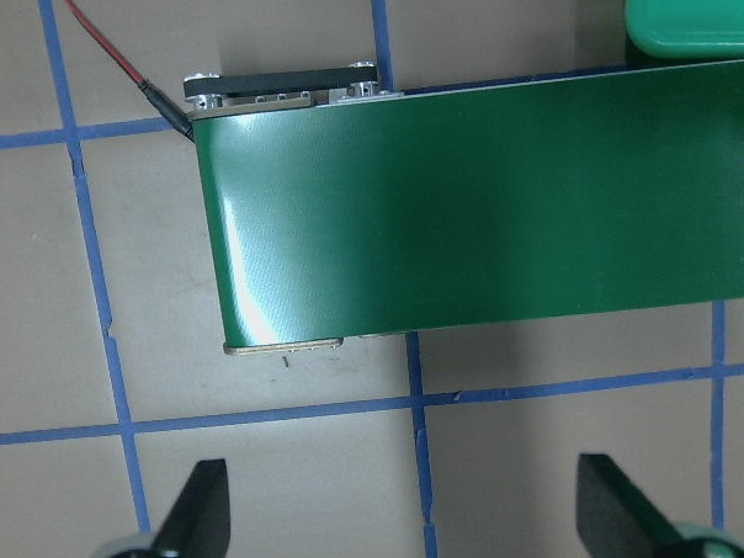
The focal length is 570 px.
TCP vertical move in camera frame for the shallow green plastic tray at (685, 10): up
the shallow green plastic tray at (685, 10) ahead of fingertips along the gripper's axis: 27.0 cm
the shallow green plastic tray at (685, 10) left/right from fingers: right 22.1 cm
